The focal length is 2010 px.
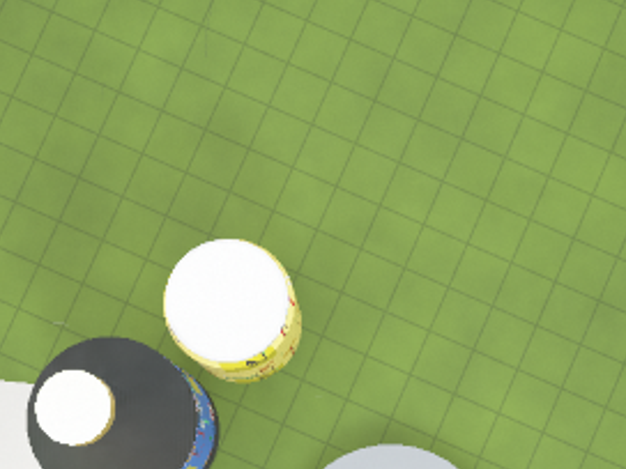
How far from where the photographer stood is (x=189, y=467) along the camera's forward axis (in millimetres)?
999

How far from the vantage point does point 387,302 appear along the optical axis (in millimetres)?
1122

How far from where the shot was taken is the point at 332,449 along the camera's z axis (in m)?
1.11

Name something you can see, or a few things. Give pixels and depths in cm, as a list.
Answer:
- jar (233,311): 97.6 cm

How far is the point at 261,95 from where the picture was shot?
44.84 inches

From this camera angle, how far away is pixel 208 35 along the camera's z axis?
3.754 ft

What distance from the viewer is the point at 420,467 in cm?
108.6
